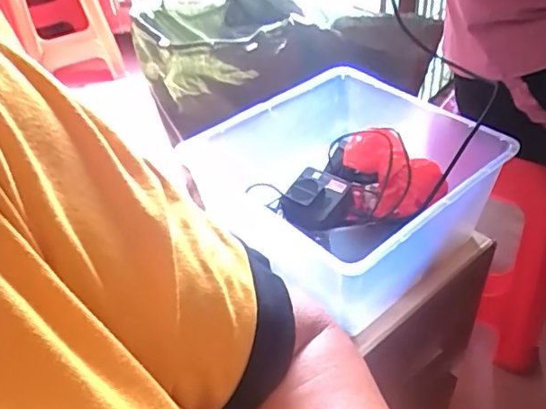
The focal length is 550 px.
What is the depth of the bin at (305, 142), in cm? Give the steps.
Opposite edges: (185, 139), (384, 312)
Real size: about 34.3 cm
Size in pixels = sqrt((384 - 185)^2 + (312 - 139)^2) = 264 px
Distance = focal length * real size / size in pixels = 550 * 34.3 / 264 = 71.5 cm
